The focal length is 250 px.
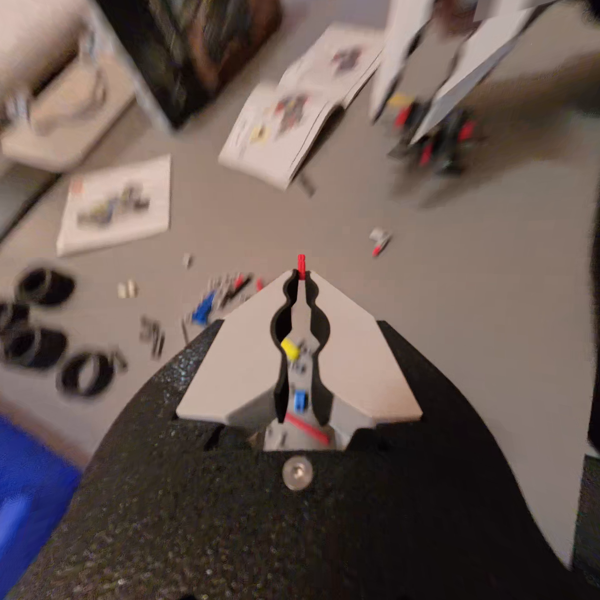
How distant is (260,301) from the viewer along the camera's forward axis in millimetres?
107

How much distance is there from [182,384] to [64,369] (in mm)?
229

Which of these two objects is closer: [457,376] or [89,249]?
[457,376]

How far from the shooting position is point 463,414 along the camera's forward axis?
0.065m

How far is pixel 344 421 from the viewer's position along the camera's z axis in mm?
69

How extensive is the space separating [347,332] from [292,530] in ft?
0.192

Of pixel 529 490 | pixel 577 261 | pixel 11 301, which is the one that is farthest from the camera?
pixel 11 301

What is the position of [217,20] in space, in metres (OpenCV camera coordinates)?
(-0.098, -0.332, 0.299)

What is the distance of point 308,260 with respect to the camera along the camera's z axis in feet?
0.778

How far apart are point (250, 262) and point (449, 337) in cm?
18.3

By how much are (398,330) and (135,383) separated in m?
0.230

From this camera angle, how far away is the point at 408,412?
0.065 metres

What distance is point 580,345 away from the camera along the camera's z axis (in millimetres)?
179

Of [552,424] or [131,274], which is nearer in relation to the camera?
[552,424]

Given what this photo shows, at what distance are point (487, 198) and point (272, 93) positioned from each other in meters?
0.261

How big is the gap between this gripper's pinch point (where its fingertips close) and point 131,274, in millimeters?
207

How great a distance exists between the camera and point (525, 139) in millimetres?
246

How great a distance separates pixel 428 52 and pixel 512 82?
106mm

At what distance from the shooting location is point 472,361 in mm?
186

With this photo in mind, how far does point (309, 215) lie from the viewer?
0.835 ft

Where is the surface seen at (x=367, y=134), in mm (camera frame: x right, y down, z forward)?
(74, -183, 280)

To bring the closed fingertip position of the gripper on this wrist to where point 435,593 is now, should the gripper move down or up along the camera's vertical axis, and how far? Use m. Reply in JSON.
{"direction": "down", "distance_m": 0.058}

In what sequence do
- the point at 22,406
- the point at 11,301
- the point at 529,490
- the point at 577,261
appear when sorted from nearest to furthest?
1. the point at 529,490
2. the point at 577,261
3. the point at 22,406
4. the point at 11,301

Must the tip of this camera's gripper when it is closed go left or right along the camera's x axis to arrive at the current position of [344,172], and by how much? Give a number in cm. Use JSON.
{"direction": "right", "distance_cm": 4.7}

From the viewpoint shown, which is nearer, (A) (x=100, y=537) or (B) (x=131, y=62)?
(A) (x=100, y=537)

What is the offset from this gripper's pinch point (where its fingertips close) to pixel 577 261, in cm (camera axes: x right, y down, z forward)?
(22.0, -1.6, 4.7)

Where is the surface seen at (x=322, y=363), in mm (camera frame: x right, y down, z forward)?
(7, 20, 79)
